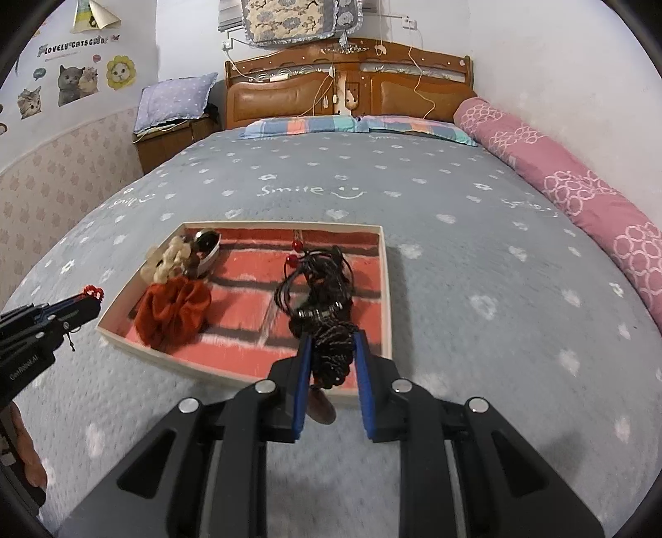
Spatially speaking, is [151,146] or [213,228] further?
[151,146]

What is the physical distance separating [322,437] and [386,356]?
8.5cm

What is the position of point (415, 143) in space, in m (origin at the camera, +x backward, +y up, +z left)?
(-0.996, 0.574, -0.372)

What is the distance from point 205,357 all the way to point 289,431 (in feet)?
0.668

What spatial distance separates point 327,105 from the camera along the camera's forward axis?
55.22 inches

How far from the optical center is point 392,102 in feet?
4.435

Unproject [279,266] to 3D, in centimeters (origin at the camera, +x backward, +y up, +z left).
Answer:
(-33.2, 0.7, 7.0)

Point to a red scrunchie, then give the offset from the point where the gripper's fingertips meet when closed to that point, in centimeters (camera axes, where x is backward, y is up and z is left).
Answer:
(173, 309), offset (-10.2, -0.4, 16.9)

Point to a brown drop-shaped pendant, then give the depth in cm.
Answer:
(322, 407), 11.8 cm

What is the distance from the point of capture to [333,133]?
112.1 centimetres

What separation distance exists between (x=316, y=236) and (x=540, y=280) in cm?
35.4

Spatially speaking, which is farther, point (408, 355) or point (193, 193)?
point (193, 193)

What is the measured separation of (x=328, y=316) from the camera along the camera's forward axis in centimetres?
24.3

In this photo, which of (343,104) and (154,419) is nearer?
(154,419)

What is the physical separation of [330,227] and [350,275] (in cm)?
8.3

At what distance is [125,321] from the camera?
25.0 centimetres

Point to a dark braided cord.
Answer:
(335, 351)

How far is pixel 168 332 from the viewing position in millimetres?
228

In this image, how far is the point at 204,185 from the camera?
0.630m

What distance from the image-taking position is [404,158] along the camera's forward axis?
2.556 ft
